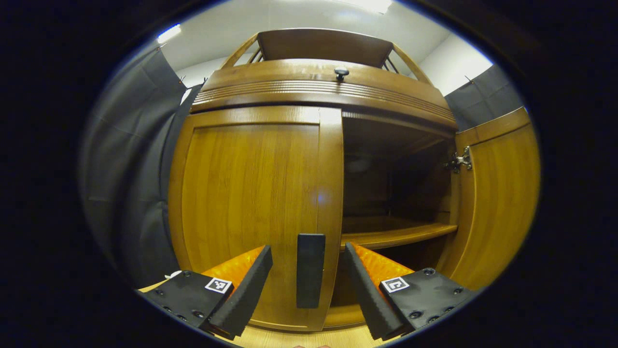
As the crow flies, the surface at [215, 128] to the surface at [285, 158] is 0.125 m.
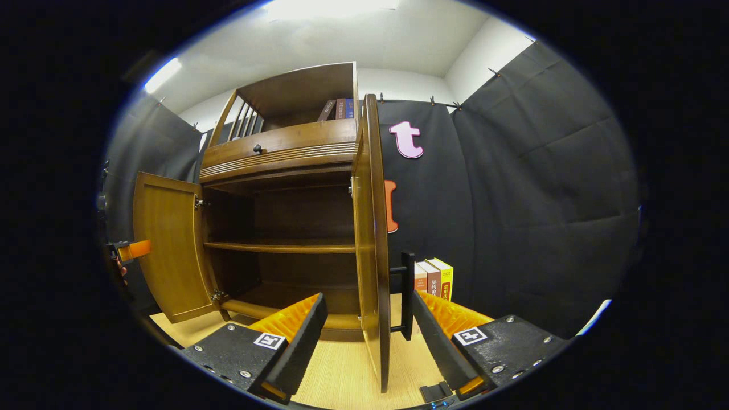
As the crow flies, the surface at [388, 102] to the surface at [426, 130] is 0.399 m.
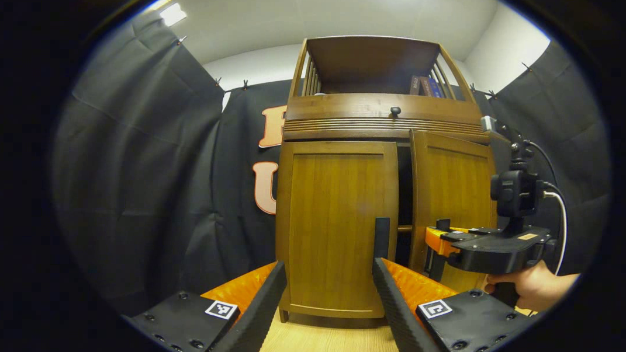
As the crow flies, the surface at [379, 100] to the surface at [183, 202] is 1.101 m.
